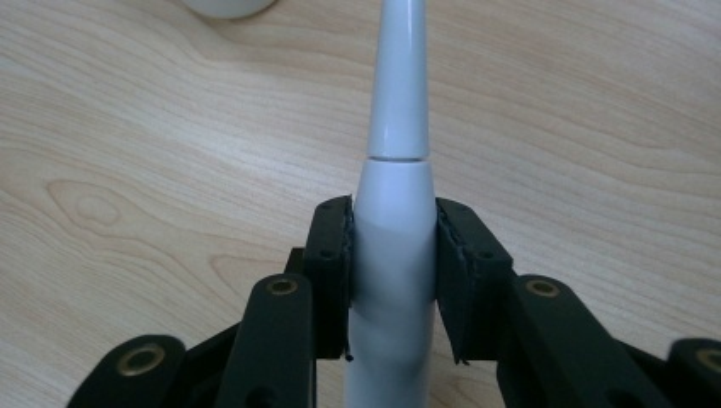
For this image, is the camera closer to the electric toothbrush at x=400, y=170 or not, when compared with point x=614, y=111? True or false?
true
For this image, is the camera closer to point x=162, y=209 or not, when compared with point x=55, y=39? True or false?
true
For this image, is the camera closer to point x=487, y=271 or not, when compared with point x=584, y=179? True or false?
true
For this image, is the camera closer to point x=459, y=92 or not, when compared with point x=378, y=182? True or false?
false
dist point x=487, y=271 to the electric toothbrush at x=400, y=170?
3.0 cm
